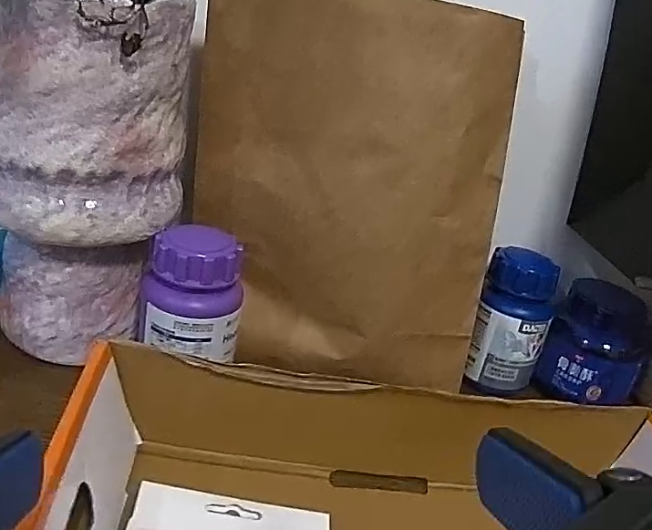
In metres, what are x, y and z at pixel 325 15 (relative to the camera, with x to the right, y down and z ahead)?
(0.001, -0.149, 0.388)

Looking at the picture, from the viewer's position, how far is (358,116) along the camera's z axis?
1.330 ft

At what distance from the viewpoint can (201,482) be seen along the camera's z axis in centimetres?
34.9

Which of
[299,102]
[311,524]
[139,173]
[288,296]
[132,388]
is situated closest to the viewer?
[311,524]

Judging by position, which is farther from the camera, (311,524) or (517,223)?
(517,223)

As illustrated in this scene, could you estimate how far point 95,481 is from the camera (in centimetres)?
28.3

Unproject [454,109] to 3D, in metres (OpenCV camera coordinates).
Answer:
(0.080, -0.095, 0.405)

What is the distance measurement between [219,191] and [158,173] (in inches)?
2.24

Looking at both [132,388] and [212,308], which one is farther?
[212,308]

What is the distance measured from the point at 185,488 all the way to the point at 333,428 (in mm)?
86

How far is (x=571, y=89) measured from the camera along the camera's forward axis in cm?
47.5

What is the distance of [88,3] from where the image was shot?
31.9 cm

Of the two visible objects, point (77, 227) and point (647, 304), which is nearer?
point (77, 227)

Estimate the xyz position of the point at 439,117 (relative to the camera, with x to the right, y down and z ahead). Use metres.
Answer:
(0.070, -0.089, 0.405)

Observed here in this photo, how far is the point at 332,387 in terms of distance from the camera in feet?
1.153

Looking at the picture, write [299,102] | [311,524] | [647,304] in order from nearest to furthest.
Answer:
[311,524], [299,102], [647,304]

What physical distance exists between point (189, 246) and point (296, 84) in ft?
0.389

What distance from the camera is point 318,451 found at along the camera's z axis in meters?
0.369

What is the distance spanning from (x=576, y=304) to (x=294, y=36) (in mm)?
285

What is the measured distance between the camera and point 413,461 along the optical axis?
375mm

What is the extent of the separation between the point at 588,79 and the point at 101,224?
0.359 meters

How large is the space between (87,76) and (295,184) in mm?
147

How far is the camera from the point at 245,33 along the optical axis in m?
0.401
